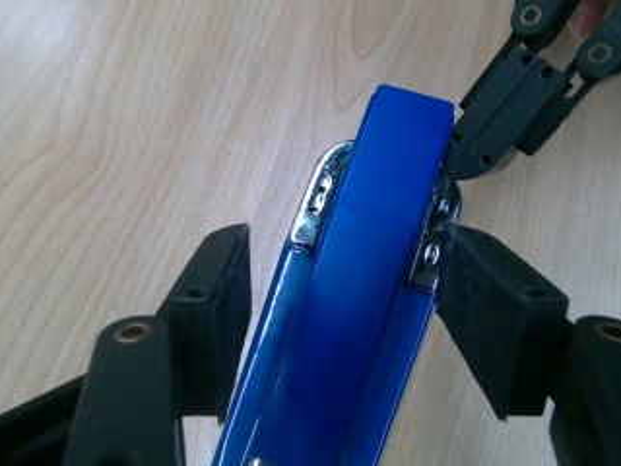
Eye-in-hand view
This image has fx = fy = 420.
Which is the far one, the stapler near column 356, row 292 or point column 594, row 323?
A. the stapler near column 356, row 292 B. point column 594, row 323
A. the stapler near column 356, row 292
Tell me how far into the scene point column 32, row 426 sits, measured from the camera.
A. 6 cm B. 4 cm
A. 6 cm
Identify whichever of point column 583, row 158 and point column 373, row 286 lies farther from the camera.
A. point column 583, row 158 B. point column 373, row 286
A. point column 583, row 158
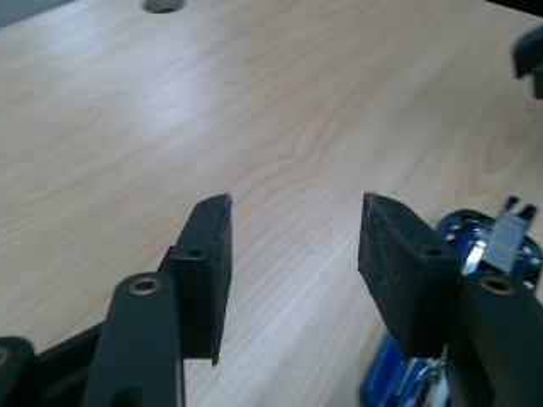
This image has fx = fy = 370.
Which is the far one, point column 445, row 304 or the stapler near column 484, row 255?
A. the stapler near column 484, row 255 B. point column 445, row 304
A. the stapler near column 484, row 255
Tell me how far into the scene point column 185, row 19 sits, measured from the camera.
A. 26 cm B. 39 cm
B. 39 cm
Identify whichever of point column 375, row 217 and point column 112, row 83 lies farther from the camera.
A. point column 112, row 83 B. point column 375, row 217
A. point column 112, row 83
